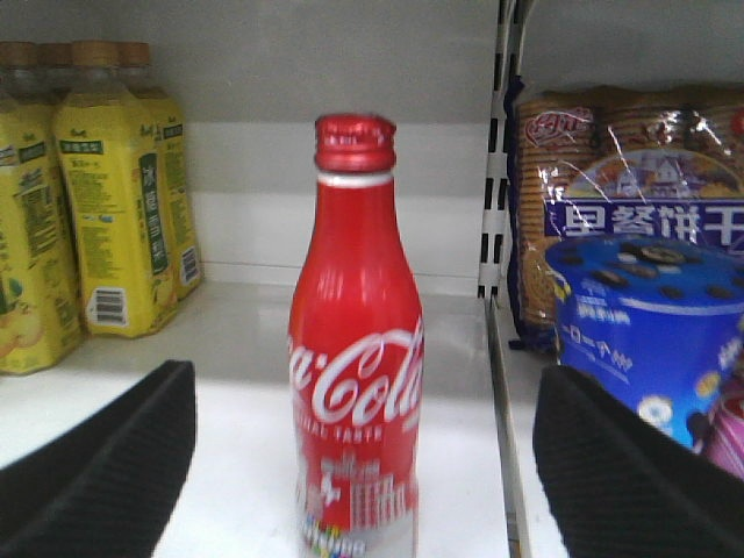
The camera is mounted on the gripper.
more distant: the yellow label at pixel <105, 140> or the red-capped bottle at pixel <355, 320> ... the yellow label
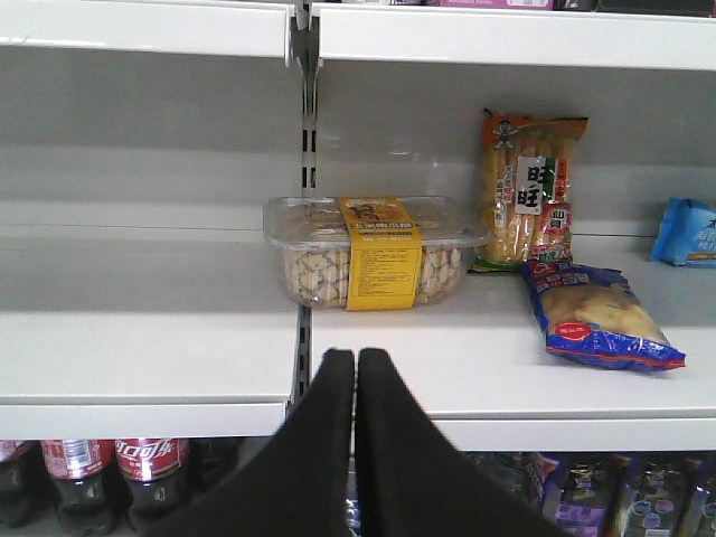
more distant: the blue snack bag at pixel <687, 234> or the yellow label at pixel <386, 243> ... the blue snack bag
